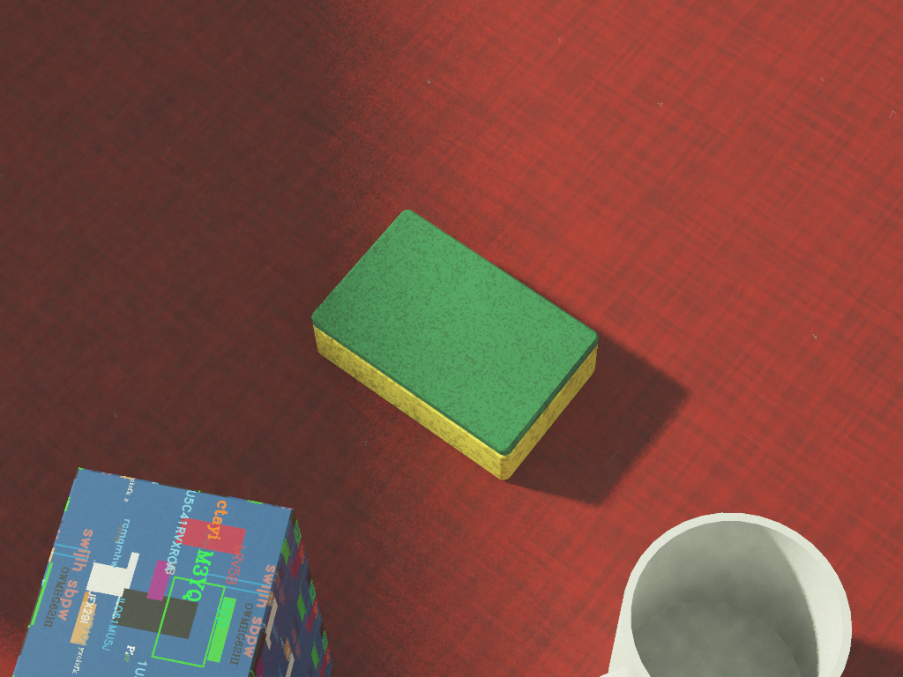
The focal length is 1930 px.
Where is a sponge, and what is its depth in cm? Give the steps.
Position in the image: (455, 343)
Edges: (352, 269), (559, 413)
Apparent span = √((559 - 352)² + (413 - 269)²) = 252 px
True span ≈ 10.2 cm
Depth = focal length · true span / apparent span = 1930 · 10.2 / 252 = 78.1 cm
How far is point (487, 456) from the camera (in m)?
0.756
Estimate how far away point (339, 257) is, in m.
0.815
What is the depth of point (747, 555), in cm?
69.1
